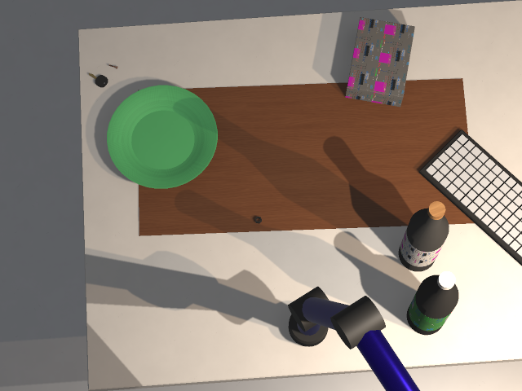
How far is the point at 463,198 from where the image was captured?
98.00 inches

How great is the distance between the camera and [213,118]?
2537mm

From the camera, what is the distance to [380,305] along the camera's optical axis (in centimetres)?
244.0

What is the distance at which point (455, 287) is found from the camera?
2246 millimetres

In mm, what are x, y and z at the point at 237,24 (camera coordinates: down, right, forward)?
(-370, -50, 2632)

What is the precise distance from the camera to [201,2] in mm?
3418

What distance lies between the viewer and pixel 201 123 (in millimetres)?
2548

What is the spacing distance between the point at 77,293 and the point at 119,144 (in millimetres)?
748

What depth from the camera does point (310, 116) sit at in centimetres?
256.4

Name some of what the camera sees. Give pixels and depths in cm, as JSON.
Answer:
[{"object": "bottle", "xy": [433, 303], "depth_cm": 222.3}]

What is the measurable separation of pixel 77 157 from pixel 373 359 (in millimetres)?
1567

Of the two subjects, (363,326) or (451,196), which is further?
(451,196)

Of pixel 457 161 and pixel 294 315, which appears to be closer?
pixel 294 315

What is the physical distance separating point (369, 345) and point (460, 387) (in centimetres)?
125.3

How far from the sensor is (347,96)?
8.429 ft

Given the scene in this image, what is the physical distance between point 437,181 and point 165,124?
57.5 centimetres

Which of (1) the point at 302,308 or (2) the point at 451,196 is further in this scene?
(2) the point at 451,196

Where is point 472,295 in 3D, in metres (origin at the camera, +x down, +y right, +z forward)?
(0.200, 0.423, 2.445)
